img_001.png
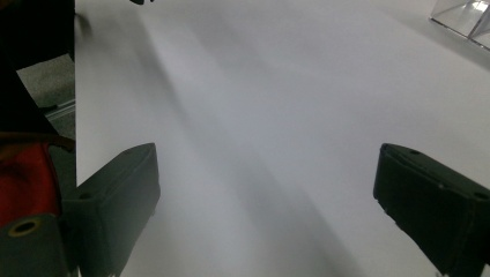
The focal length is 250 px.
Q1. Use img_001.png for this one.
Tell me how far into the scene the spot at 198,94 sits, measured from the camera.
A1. 214 mm

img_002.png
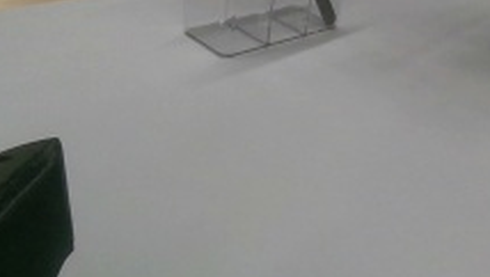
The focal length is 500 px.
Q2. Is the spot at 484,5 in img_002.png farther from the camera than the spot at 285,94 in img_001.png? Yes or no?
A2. yes

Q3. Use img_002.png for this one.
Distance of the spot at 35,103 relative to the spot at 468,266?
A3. 250 mm

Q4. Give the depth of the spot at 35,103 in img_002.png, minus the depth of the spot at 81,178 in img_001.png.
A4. 120 mm

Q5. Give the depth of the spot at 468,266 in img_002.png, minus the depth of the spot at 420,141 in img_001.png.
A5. 57 mm

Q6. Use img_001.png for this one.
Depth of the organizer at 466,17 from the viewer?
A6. 206 mm

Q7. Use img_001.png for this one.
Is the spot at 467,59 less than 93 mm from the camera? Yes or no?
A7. no

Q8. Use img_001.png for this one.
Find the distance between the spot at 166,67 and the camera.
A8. 240 mm

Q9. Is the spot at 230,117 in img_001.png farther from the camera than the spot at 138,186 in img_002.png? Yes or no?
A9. no

